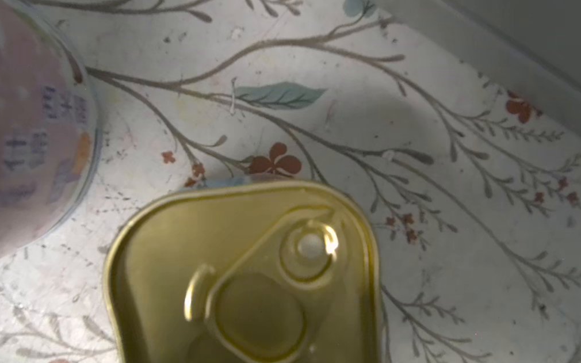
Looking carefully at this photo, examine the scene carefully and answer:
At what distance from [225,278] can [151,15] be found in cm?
8.2

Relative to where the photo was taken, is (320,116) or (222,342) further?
(320,116)

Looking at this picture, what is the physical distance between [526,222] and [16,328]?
17.5 cm

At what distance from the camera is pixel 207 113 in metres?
0.12

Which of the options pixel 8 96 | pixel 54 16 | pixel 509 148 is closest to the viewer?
pixel 8 96

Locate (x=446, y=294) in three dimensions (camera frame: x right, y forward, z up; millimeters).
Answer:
(55, 142, -38)

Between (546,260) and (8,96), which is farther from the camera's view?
(546,260)

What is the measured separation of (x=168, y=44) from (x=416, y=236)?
0.10 m

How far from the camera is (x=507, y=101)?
0.14 m

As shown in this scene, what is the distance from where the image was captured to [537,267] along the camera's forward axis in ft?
0.48

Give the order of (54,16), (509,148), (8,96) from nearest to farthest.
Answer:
(8,96)
(54,16)
(509,148)

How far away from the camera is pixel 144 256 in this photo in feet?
0.24

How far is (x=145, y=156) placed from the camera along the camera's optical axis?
0.12 metres

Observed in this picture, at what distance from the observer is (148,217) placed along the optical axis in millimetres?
75

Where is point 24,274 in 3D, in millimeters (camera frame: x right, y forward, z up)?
(-83, 117, -27)

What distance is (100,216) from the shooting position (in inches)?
4.69

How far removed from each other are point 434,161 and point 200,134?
80 millimetres

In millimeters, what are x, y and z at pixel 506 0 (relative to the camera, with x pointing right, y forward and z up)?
(53, 98, 42)

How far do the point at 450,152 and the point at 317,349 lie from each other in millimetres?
87

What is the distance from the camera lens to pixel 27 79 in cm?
7.3

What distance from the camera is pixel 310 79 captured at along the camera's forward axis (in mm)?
127

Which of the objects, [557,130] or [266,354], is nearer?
[266,354]

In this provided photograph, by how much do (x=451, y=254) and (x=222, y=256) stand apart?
3.76 inches
